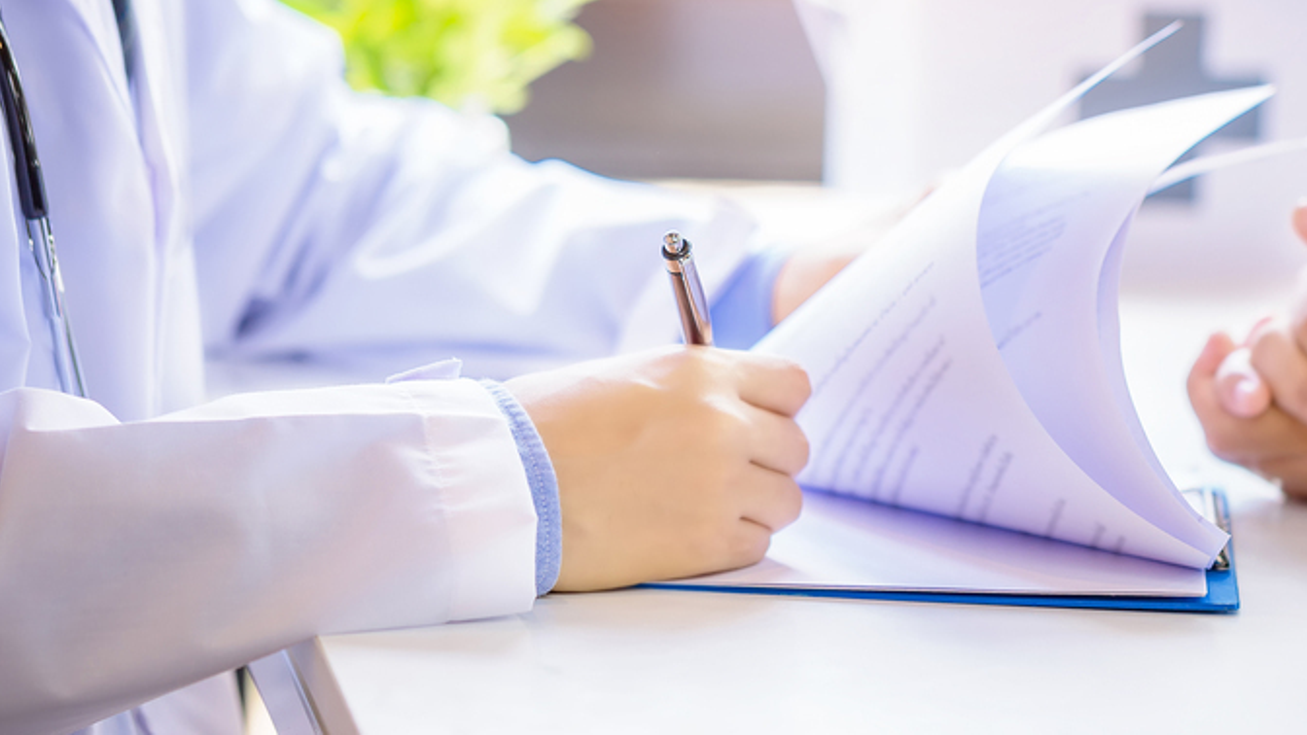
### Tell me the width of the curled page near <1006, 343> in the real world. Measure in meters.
0.194 m

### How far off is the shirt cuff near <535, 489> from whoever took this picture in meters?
0.766 m

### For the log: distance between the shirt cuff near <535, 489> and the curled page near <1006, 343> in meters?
0.212 m

